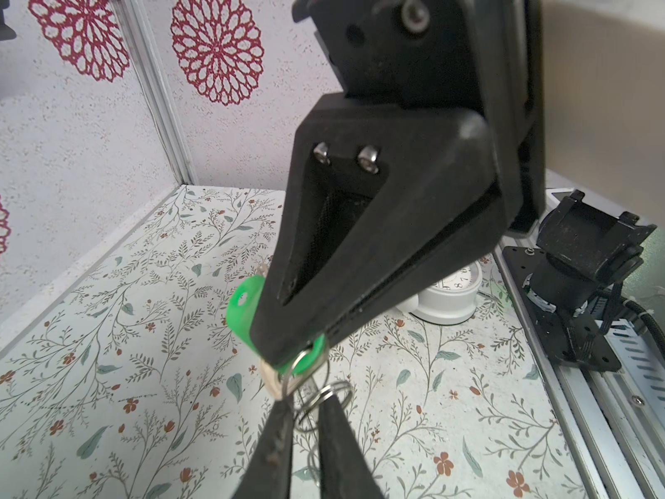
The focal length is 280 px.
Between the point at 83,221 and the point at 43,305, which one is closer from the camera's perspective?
the point at 43,305

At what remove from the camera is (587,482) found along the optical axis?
11.16 inches

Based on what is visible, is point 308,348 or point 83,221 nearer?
point 308,348

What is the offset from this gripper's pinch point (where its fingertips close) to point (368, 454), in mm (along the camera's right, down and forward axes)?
(45, 145, 196)

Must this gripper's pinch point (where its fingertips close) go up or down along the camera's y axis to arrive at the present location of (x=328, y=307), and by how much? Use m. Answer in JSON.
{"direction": "up", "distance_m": 0.035}

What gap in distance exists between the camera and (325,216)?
0.107 m

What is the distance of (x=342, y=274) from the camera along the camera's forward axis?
3.00 inches

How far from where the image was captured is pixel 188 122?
0.672m

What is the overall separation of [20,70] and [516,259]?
2.719 ft

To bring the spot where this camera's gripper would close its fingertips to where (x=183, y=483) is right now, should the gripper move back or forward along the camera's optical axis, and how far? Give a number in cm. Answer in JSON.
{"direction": "forward", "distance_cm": 17.0}

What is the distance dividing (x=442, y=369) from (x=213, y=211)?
1.744 feet

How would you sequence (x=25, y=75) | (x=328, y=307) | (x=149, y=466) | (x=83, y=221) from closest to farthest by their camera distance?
(x=328, y=307), (x=149, y=466), (x=25, y=75), (x=83, y=221)

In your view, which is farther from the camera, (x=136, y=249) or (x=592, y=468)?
(x=136, y=249)

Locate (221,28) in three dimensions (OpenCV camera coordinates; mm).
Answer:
(-232, -428, 555)

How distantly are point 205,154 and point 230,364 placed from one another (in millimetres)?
566

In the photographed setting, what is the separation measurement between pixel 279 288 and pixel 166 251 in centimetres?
52.6

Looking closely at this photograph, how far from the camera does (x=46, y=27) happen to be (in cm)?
41.0

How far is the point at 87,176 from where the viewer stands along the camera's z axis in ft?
1.635

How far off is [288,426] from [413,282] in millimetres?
52

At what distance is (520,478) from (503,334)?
0.510 ft

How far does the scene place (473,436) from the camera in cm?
30.5

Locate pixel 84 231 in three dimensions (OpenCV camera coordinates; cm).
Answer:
(-48.7, -3.3, 50.2)

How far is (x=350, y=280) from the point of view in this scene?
75mm

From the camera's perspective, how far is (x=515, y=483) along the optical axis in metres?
0.279

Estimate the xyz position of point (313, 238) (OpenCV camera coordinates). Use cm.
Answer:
(-0.8, -0.4, 10.2)

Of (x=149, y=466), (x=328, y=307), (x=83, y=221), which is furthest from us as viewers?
(x=83, y=221)

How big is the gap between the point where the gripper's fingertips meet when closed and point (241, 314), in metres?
0.038
